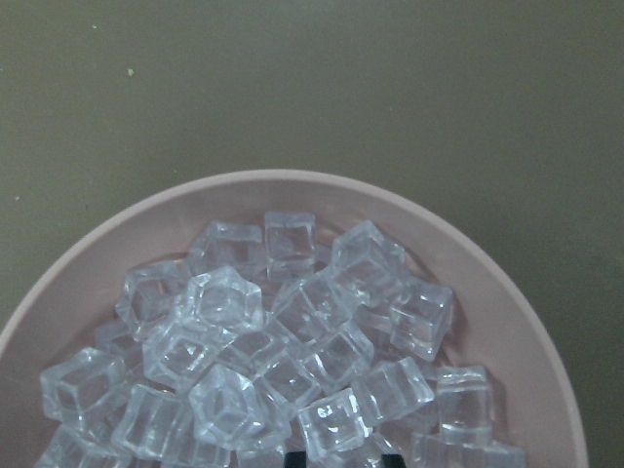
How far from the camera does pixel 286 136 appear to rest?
0.841ft

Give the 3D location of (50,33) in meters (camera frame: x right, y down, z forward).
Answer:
(-0.151, -0.117, 0.260)

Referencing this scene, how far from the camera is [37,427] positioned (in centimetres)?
16.5

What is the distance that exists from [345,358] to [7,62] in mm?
251

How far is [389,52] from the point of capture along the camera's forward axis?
26.2cm

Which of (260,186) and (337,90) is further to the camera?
(337,90)

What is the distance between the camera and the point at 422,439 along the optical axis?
18.8 cm

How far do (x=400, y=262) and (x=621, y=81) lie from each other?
19.4cm

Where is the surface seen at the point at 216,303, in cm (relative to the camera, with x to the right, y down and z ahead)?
(-3.9, 2.7, 18.3)

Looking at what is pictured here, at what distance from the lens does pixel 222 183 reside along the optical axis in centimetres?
15.9

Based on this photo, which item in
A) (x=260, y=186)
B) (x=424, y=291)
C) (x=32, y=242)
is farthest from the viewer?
(x=32, y=242)

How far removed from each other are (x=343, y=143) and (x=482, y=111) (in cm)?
8.2

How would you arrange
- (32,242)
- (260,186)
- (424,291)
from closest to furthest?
(260,186), (424,291), (32,242)

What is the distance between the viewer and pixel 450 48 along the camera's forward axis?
26.3cm

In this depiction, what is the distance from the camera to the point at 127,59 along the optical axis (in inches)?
10.21

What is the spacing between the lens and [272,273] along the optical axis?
0.184 meters

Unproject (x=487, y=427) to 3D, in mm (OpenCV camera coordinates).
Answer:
(73, 80, 189)

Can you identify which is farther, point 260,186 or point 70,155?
point 70,155

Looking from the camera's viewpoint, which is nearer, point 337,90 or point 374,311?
point 374,311

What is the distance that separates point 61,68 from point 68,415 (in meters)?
0.193

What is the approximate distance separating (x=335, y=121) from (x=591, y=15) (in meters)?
0.166

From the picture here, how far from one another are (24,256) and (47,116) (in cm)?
8.0

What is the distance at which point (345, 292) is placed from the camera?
0.611 feet
